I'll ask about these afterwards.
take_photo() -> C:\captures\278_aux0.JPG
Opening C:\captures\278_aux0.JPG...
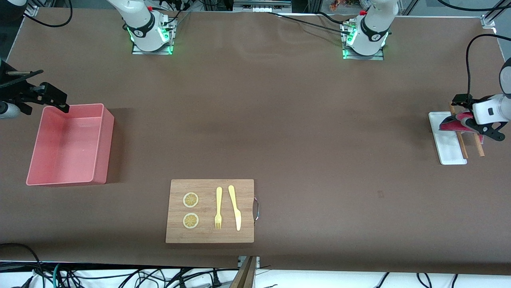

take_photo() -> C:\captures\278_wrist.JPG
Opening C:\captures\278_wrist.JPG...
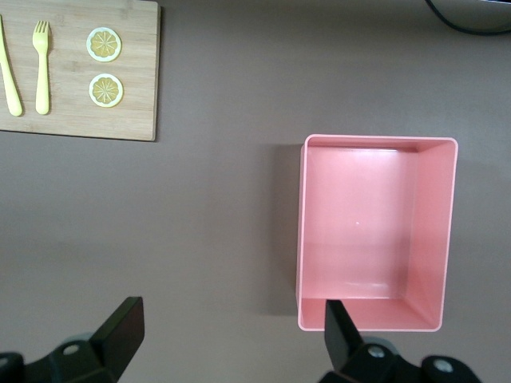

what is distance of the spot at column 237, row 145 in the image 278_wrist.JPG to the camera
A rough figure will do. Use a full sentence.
The distance from the camera to the spot at column 237, row 145 in the image 278_wrist.JPG is 23 inches.
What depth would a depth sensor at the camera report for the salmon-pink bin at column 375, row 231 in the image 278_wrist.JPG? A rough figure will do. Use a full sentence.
The salmon-pink bin at column 375, row 231 in the image 278_wrist.JPG sits 24 inches from the camera.
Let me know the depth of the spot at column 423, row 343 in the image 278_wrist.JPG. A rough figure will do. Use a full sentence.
The z-distance from the camera to the spot at column 423, row 343 in the image 278_wrist.JPG is 25 inches.
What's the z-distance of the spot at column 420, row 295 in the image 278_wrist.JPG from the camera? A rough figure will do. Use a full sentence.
The z-distance from the camera to the spot at column 420, row 295 in the image 278_wrist.JPG is 22 inches.
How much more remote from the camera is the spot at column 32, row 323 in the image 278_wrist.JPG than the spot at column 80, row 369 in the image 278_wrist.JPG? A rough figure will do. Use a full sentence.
The depth gap between the spot at column 80, row 369 in the image 278_wrist.JPG and the farther spot at column 32, row 323 in the image 278_wrist.JPG is 20 inches.
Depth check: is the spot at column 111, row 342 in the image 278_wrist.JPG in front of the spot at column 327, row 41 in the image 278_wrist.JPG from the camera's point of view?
yes
